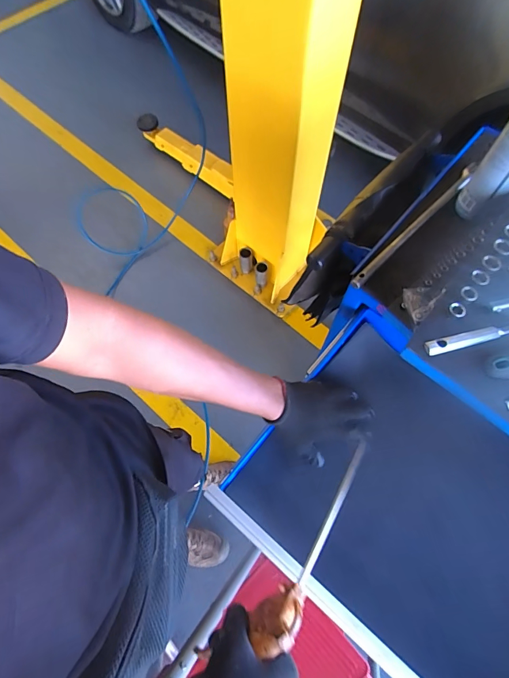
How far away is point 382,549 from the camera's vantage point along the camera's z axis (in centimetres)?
53.7

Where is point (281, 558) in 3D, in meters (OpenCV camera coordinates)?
(0.035, 0.277, 0.463)

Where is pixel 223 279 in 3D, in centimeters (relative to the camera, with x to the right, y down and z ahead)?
(-15.1, -28.7, 176.2)

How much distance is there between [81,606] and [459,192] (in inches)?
30.70

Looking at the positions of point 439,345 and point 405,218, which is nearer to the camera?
point 439,345

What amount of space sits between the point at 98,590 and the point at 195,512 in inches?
40.85

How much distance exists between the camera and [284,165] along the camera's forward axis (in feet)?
5.102

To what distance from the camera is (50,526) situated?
276 millimetres

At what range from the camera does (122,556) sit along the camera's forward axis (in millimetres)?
374

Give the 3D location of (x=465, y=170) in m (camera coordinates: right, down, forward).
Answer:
(0.383, -0.305, 0.665)

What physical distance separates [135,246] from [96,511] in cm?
159.7

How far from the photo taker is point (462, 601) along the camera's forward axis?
0.472 meters

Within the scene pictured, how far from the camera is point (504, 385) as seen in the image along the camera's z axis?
1.441ft

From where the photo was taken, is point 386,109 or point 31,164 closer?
point 386,109

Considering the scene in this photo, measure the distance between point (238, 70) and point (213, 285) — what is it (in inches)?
38.53

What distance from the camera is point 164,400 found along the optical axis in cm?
144.5

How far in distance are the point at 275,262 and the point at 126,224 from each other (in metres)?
0.735

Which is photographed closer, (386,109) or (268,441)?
(268,441)

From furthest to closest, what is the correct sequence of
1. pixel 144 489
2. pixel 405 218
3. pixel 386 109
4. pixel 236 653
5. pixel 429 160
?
pixel 386 109, pixel 429 160, pixel 405 218, pixel 144 489, pixel 236 653

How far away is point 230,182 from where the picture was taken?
1.789 meters

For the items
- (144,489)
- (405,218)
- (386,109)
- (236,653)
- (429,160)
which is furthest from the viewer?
(386,109)

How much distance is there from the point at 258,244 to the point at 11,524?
1.490m

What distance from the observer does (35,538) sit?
256 mm
